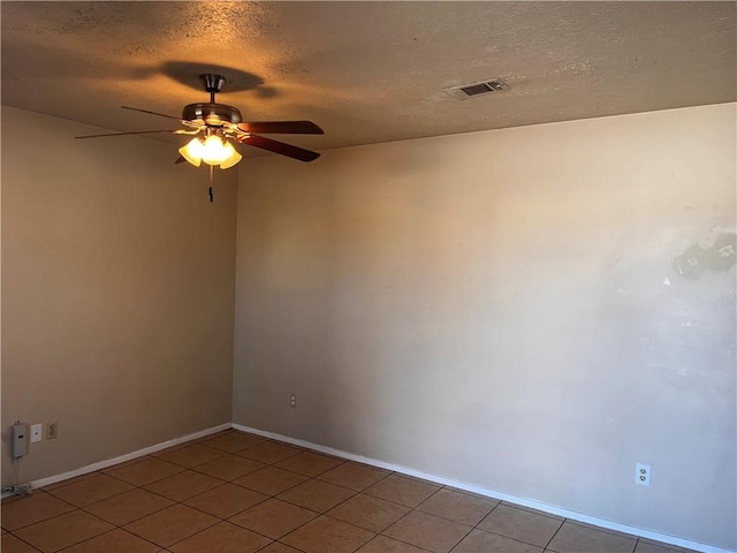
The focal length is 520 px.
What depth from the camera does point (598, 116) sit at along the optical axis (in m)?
3.14

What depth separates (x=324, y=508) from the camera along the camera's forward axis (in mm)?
3320

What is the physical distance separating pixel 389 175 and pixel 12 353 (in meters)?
2.79

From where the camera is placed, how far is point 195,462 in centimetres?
402

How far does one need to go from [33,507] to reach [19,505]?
0.11 meters

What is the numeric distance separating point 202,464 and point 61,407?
1.07 meters

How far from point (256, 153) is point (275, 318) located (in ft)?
4.71

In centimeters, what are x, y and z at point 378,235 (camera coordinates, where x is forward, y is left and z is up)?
(402, -8, 31)

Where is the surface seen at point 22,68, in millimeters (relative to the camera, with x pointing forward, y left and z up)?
(2553, 1693, 1017)

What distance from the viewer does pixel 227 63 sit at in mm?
2391

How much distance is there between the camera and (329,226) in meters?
4.26

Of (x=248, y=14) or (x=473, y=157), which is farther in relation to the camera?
(x=473, y=157)

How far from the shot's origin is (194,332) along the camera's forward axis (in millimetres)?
4469

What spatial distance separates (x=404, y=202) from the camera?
389 centimetres

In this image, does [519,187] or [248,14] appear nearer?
[248,14]

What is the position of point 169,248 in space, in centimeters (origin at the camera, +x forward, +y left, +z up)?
(424, 161, 23)

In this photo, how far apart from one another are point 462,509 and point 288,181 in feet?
9.44

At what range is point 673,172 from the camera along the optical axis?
9.68ft

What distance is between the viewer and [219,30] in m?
2.04

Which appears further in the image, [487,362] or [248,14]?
[487,362]

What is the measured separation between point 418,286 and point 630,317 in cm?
140

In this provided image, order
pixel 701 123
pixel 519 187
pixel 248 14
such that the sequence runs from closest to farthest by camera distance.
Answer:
pixel 248 14 → pixel 701 123 → pixel 519 187

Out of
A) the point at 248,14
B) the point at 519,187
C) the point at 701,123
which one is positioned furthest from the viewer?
the point at 519,187
